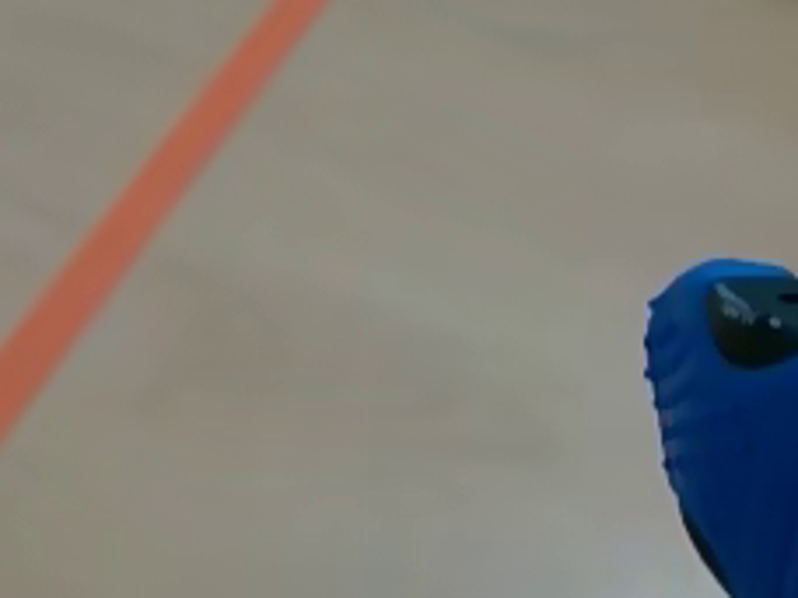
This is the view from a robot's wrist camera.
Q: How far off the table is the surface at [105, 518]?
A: It's 0.0 cm up.
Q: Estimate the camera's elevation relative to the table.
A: The camera is at 33.9 cm.
